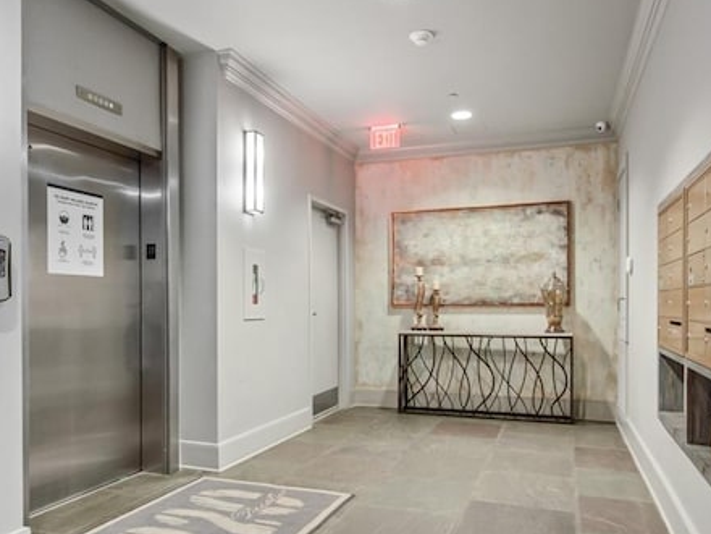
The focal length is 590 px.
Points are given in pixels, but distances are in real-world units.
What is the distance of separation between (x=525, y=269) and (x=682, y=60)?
3.33 metres

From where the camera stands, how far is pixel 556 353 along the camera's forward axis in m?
5.63

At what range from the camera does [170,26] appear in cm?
352

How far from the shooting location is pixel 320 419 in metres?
5.47

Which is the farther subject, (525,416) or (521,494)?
(525,416)

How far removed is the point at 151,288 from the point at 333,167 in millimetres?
2560

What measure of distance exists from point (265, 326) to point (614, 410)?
3.28 metres

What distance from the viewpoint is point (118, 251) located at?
3.61m

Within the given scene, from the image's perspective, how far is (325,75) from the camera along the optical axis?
4.25 meters

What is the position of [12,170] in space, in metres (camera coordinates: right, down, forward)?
(-1.40, -0.39, 2.42)

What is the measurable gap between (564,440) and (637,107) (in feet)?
8.38

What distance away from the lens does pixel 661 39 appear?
312cm

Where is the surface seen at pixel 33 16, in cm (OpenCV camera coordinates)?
(-151, -117, 280)

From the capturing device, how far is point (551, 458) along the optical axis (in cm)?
414

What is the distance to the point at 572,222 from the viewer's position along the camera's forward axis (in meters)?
5.66

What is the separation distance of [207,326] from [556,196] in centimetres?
360

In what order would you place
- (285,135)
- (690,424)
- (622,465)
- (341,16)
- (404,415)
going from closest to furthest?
1. (690,424)
2. (341,16)
3. (622,465)
4. (285,135)
5. (404,415)

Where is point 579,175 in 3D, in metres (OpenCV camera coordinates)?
(2.13, -0.87, 5.65)

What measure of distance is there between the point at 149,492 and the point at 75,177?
71.6 inches

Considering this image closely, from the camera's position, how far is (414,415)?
18.9ft

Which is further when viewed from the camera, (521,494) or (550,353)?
(550,353)

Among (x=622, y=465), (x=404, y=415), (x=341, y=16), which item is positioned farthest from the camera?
(x=404, y=415)
